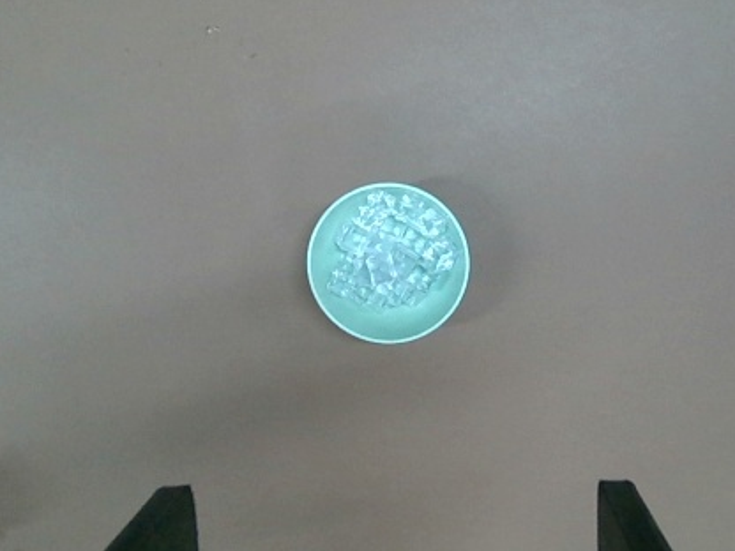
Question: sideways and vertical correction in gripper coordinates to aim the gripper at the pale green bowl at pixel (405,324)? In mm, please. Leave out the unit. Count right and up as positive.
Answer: [-17, -55]

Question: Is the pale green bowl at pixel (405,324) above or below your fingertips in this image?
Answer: above

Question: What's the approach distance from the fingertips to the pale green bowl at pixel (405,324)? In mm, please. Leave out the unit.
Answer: 417

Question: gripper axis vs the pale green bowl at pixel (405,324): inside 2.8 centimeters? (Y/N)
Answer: N

